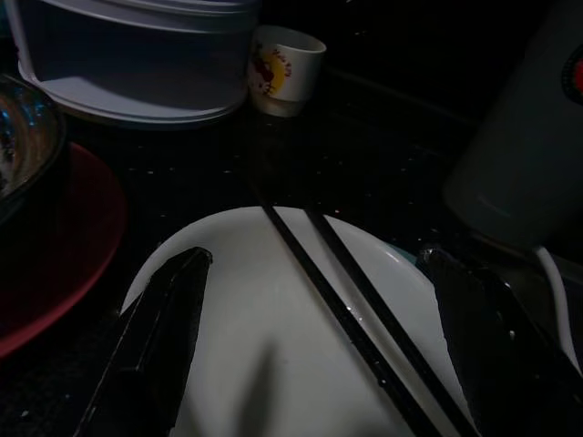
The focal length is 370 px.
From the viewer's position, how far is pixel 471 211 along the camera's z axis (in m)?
0.344

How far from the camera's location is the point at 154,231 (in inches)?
9.34

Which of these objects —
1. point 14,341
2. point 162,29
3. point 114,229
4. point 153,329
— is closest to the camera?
point 153,329

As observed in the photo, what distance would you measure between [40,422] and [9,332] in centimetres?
4.0

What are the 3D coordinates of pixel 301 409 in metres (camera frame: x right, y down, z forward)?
(0.002, 0.090, 0.170)

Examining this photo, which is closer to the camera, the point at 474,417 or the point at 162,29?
the point at 474,417

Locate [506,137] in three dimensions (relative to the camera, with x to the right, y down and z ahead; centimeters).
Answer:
(17.3, -6.4, 30.2)

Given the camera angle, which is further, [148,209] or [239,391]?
[148,209]

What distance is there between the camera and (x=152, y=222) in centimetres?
24.4

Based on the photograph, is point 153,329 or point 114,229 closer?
point 153,329

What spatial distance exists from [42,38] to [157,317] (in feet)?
1.135

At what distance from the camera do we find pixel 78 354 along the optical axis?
169 mm

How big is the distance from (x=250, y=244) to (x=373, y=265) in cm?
7.4

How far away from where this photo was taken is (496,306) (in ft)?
0.248

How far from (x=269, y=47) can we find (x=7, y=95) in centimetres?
24.9

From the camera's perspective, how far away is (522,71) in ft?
0.924

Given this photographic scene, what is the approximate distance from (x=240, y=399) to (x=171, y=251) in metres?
0.075

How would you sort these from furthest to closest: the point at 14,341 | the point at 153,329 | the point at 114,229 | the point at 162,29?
the point at 162,29 → the point at 114,229 → the point at 14,341 → the point at 153,329

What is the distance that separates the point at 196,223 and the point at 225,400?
0.085 m

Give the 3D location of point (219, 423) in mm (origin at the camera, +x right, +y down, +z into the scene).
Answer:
(-32, 88, 154)

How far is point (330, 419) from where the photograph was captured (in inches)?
6.68

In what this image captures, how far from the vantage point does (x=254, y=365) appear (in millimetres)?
179

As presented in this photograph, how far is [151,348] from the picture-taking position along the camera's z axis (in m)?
0.067
